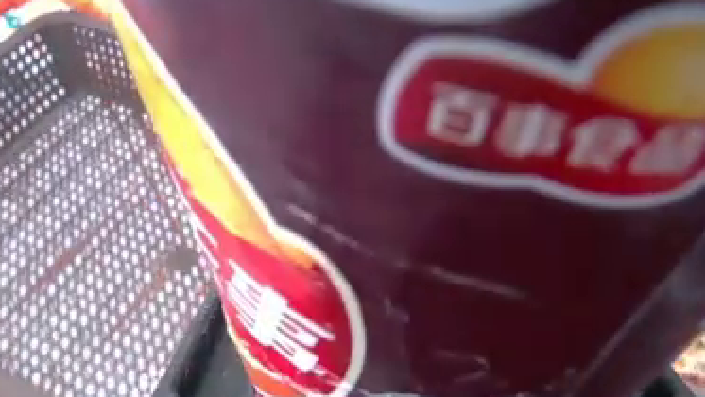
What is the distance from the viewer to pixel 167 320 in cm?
49.9

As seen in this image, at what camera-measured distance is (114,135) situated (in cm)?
62.0

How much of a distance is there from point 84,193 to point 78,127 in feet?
0.28

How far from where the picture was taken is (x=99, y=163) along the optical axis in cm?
59.8

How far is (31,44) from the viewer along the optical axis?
2.029ft

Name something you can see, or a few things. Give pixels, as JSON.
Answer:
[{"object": "can", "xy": [503, 191]}]

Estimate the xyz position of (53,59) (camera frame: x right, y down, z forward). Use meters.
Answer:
(-0.306, -0.141, 0.642)

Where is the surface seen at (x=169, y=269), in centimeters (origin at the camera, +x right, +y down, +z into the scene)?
(-16.0, 6.2, 53.2)

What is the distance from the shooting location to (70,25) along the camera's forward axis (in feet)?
2.06

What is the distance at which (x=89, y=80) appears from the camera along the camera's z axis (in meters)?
0.66

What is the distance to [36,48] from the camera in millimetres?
623

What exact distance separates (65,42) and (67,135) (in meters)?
0.10

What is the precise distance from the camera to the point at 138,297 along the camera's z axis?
0.51 m
